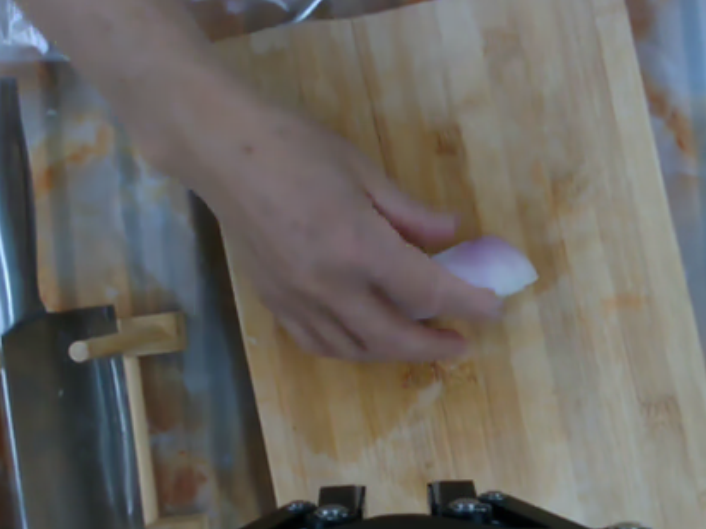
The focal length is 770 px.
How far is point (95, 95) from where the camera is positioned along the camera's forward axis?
0.459m

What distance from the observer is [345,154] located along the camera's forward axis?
1.165ft

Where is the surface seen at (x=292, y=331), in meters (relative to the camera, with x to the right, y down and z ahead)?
(-0.029, 0.032, 0.375)

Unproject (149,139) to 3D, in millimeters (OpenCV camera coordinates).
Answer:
(-83, -51, 329)

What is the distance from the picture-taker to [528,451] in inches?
15.90

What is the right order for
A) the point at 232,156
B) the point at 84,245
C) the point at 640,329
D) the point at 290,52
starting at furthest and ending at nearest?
1. the point at 84,245
2. the point at 290,52
3. the point at 640,329
4. the point at 232,156

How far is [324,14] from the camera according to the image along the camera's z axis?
1.440 feet

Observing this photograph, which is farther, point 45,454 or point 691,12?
point 691,12

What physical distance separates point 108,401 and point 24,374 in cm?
7.4

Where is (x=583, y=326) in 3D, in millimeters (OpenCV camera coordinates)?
(122, 33, 403)

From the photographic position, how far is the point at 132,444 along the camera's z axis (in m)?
0.438

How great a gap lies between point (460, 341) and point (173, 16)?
19.8cm

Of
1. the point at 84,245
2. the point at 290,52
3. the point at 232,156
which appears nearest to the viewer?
the point at 232,156

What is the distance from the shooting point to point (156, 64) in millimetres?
318

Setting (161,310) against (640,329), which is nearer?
(640,329)

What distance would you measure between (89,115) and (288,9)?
12.9 cm

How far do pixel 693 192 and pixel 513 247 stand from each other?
107 mm

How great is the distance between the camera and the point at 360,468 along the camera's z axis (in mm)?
415

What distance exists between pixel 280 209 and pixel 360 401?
0.140m

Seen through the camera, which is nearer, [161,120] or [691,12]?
[161,120]

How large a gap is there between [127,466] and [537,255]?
253 mm

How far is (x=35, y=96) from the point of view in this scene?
46.3 centimetres

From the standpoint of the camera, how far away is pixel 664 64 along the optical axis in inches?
16.52
